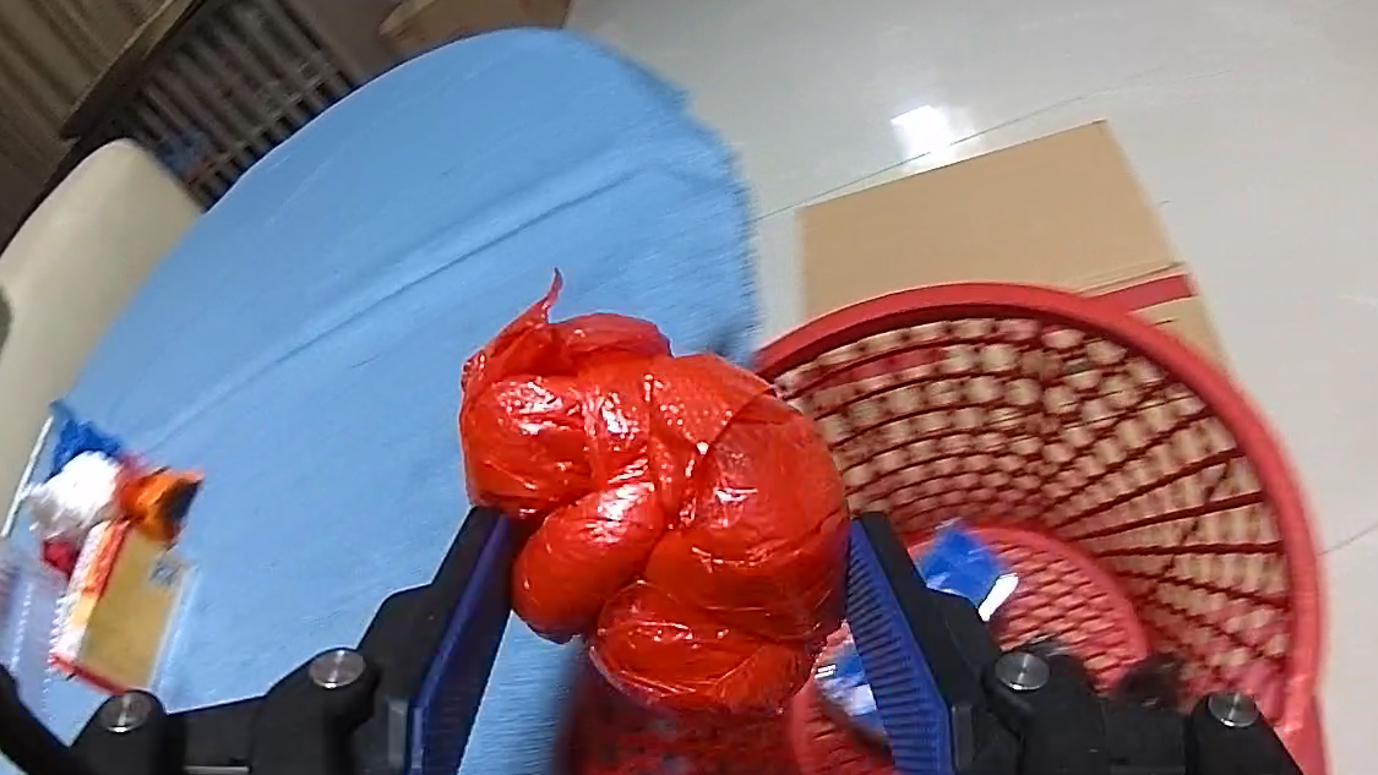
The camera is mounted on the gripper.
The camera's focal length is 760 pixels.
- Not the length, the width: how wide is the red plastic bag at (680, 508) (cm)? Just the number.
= 7.1
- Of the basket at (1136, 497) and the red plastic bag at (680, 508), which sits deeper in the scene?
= basket
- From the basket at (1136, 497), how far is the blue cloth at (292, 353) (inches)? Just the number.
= 16.7
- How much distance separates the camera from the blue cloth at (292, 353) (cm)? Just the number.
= 39.5
